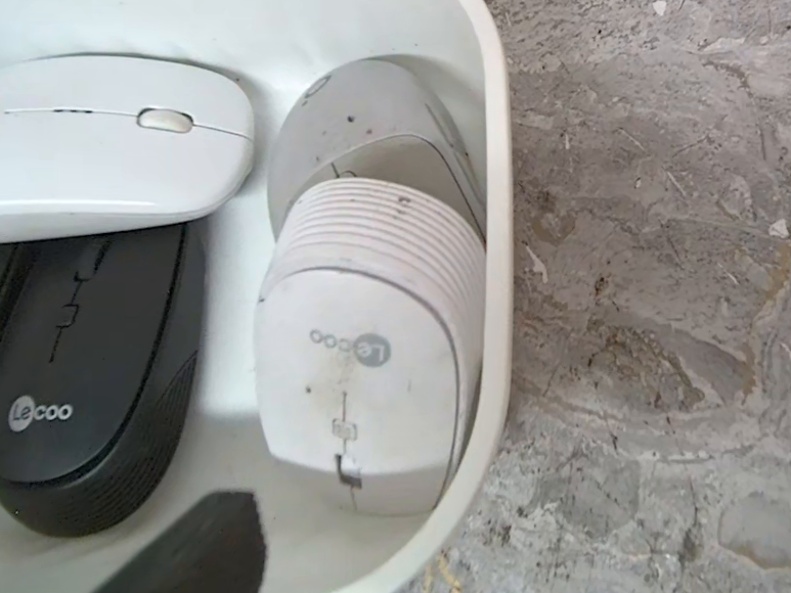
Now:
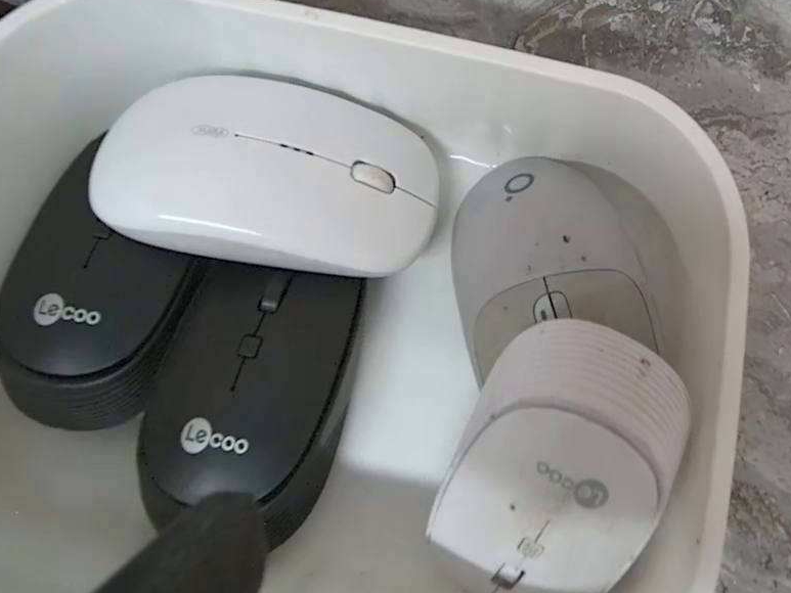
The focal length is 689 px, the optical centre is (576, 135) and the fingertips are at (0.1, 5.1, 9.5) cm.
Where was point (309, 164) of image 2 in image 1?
[90, 121]
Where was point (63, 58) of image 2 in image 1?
out of view
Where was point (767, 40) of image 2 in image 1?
out of view
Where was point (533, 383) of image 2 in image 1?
[289, 253]
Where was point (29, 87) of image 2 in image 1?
out of view
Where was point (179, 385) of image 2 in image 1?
[8, 372]
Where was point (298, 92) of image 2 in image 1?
[84, 61]
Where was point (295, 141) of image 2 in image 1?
[71, 104]
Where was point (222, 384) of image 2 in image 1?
[42, 358]
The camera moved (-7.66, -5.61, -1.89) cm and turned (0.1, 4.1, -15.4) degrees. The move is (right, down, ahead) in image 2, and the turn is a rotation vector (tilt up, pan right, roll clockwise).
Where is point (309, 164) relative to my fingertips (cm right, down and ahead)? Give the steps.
Match in image 1: (90, 121)
Lens distortion: small
Without the rotation = (90, 121) rotated by (-0.1, -4.1, 15.4) degrees = (35, -21)
Parallax in x = 35 − 309 = -274 px
Pixels from centre = 35 − 576 = -541 px
Depth = (focal length × move right − pixels from centre × move ahead) / parallax = (689 × (-7.66) − (-541) × (-1.89)) / (-274) = (-5277.74 − 1022.49) / (-274) = -6300.23 / (-274) = 23.0 cm
Right of the camera = (x − centre x) × depth / focal length = (309 − 576) × 23.0 / 689 = -8.9 cm
Down from the camera = (y − centre y) × depth / focal length = (164 − 135) × 23.0 / 689 = 1.0 cm
Offset = (right, down, depth) − fingertips = (-8.9, 1.0, 23.0) − (0.1, 5.1, 9.5) = (-9.0, -4.1, 13.5) cm
Between the fingers? no
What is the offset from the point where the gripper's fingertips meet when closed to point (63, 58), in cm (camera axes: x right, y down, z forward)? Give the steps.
Match in image 1: out of view, so can't triangulate
Depth by eye ≈ 22.7 cm
Right of the camera ≈ -16.9 cm
Down from the camera ≈ -2.3 cm
Offset = (right, down, depth) − fingertips = (-16.9, -2.3, 22.7) − (0.1, 5.1, 9.5) = (-17.0, -7.4, 13.2) cm
Between the fingers? no
